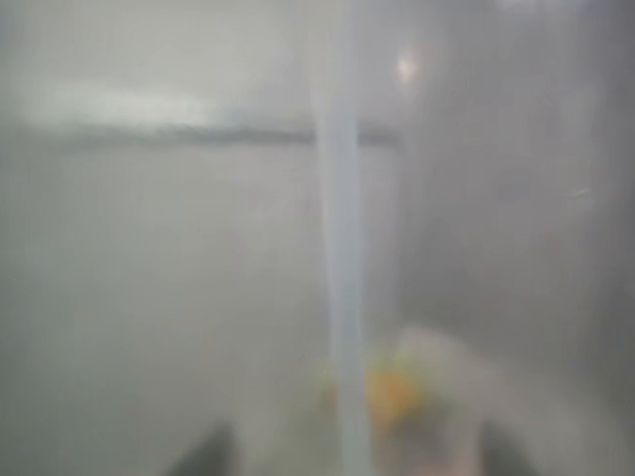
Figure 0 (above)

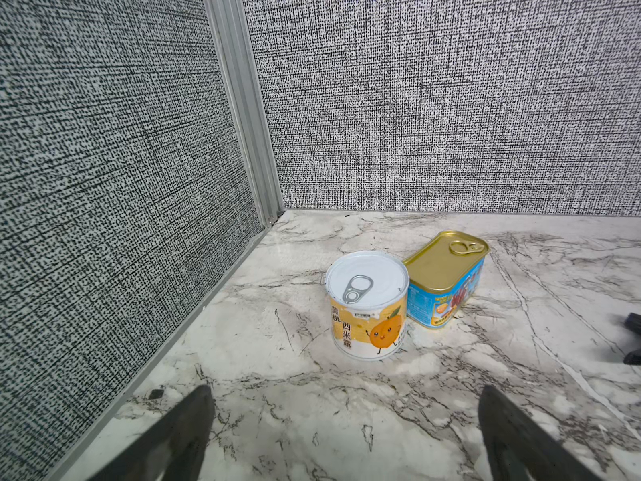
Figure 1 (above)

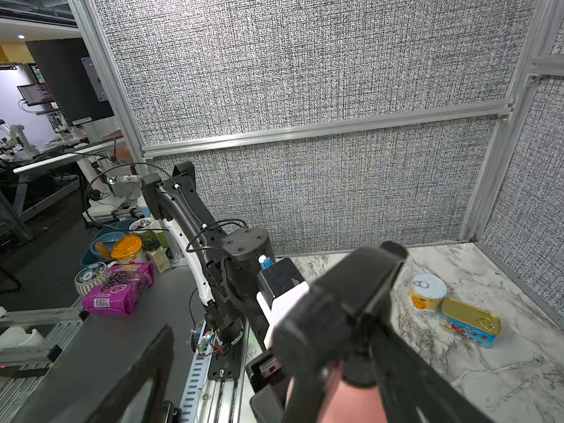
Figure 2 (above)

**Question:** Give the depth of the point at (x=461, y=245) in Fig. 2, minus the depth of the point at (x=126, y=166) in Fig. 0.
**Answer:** 30.4 centimetres.

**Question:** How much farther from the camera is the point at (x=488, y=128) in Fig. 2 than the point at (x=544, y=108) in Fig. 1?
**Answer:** 28.2 centimetres.

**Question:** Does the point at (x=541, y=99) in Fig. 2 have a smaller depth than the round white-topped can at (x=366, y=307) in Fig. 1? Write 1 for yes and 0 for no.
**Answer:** 0

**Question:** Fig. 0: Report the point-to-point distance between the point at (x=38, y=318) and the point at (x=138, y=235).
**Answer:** Approx. 14.1 centimetres.

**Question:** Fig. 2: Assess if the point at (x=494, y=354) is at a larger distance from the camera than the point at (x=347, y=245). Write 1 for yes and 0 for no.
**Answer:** 0

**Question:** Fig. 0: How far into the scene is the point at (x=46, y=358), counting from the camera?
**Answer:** Approx. 44.3 centimetres.

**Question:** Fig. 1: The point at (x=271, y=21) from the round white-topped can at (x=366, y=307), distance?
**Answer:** Approx. 43.2 centimetres.

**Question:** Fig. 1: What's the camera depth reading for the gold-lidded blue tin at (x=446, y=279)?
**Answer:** Approx. 23.5 centimetres.

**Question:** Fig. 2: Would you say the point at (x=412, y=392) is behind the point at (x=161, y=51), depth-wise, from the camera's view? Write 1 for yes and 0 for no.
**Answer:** 0

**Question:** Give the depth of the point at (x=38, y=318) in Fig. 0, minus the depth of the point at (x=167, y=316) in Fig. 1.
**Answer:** 8.2 centimetres.

